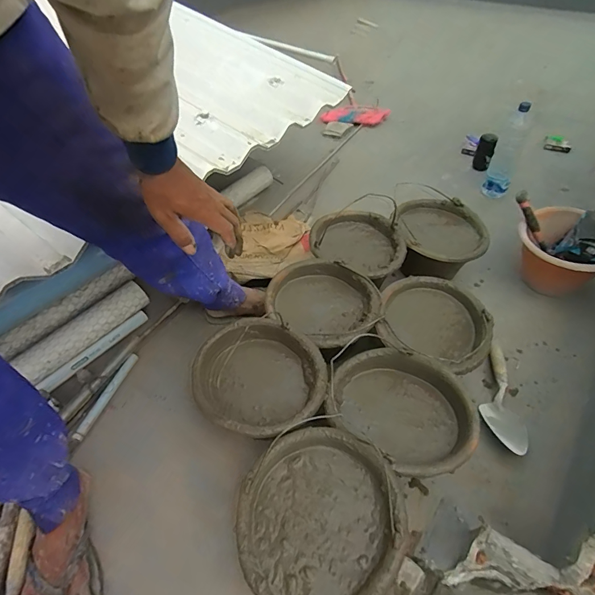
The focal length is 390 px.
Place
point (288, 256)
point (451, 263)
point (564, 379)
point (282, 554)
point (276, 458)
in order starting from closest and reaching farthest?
point (282, 554) < point (276, 458) < point (564, 379) < point (451, 263) < point (288, 256)

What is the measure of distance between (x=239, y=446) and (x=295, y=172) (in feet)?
3.432

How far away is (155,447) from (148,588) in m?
0.239

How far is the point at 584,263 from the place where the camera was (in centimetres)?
91.3

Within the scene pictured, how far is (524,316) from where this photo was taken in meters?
1.014

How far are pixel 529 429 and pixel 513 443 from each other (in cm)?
7.8

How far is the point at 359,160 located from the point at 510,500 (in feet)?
4.186

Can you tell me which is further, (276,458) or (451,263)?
(451,263)

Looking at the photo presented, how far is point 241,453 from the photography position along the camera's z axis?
795 mm

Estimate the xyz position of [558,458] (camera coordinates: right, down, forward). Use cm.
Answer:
(49.1, 30.2, 72.3)

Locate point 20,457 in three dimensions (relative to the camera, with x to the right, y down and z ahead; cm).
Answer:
(-41.8, 24.0, 59.2)

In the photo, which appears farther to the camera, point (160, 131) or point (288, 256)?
point (288, 256)

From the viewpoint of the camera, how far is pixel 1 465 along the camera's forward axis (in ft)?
1.886

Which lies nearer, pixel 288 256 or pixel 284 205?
pixel 288 256

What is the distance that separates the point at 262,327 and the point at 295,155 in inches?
37.33

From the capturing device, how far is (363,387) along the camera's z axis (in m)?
0.770

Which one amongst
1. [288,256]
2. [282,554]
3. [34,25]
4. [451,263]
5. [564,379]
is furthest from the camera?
[288,256]

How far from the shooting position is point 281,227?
1.201m

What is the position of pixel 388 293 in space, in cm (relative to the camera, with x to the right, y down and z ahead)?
(21.8, -1.1, 92.1)

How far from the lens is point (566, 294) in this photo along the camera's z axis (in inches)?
40.37

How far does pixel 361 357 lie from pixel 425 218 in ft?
1.821

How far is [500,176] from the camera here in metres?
1.301

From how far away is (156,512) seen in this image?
2.359ft
